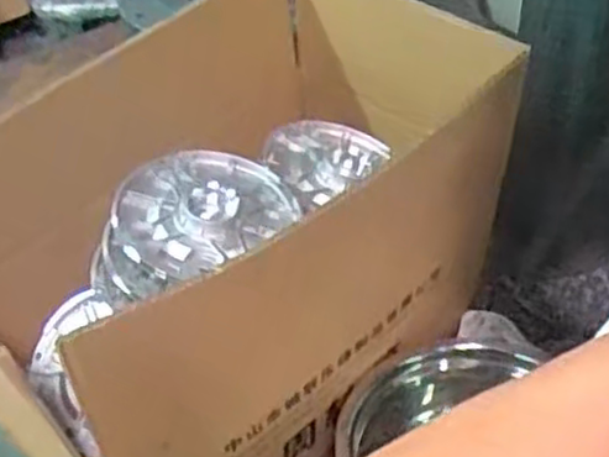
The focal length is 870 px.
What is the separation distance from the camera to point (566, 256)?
89.2cm

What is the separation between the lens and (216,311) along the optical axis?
0.582 metres

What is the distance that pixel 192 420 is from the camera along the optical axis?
0.632 metres

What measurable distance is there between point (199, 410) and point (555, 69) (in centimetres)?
46.6

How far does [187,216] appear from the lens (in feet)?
2.070

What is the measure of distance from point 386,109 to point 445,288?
0.584ft

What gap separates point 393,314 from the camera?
2.477 ft

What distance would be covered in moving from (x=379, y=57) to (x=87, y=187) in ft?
0.964

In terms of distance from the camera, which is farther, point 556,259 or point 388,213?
point 556,259

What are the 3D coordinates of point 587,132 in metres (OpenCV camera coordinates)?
(0.268, -0.090, 0.846)

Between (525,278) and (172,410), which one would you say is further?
(525,278)

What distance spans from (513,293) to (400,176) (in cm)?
31.0

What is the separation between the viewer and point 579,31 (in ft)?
2.649

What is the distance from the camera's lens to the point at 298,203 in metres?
0.670

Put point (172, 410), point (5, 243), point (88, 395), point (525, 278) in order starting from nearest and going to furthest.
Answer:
1. point (88, 395)
2. point (172, 410)
3. point (5, 243)
4. point (525, 278)

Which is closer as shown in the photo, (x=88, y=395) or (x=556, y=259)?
(x=88, y=395)

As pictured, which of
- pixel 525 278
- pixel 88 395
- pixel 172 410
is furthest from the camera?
pixel 525 278

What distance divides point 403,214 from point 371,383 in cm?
19.3

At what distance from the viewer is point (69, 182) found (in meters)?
0.792

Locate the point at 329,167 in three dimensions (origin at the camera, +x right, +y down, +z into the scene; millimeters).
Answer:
(20, -49, 716)

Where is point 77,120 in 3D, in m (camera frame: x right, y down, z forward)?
(-0.199, -0.094, 0.766)

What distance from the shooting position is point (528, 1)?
0.850 metres

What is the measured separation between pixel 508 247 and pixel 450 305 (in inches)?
3.36
